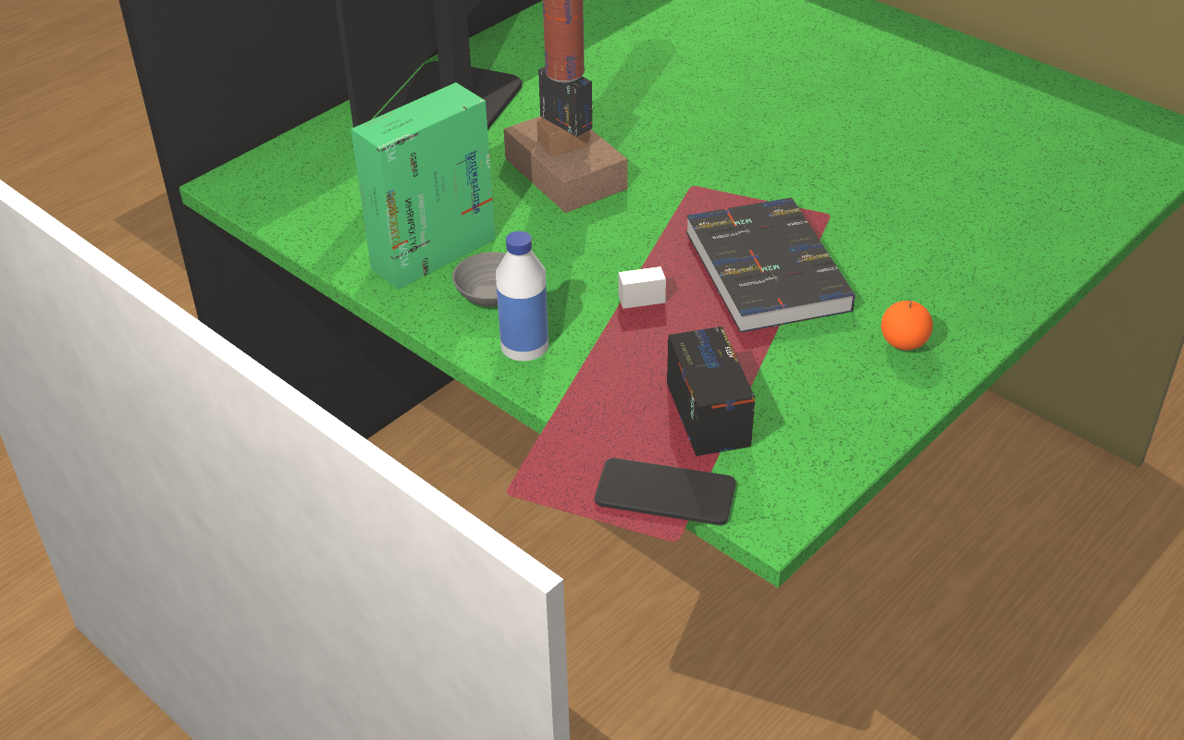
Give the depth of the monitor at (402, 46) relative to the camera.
6.7 feet
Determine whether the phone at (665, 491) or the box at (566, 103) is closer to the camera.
The phone
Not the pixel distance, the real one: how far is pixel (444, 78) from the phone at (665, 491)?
2.8 feet
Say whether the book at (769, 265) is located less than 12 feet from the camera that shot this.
Yes
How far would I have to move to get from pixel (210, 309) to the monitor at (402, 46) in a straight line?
1.7 feet
